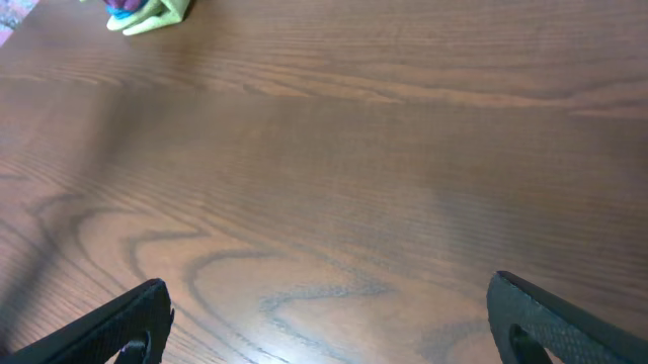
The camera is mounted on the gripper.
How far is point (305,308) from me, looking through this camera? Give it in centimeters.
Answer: About 27.9 cm.
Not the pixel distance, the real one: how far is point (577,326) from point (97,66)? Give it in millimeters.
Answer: About 708 mm.
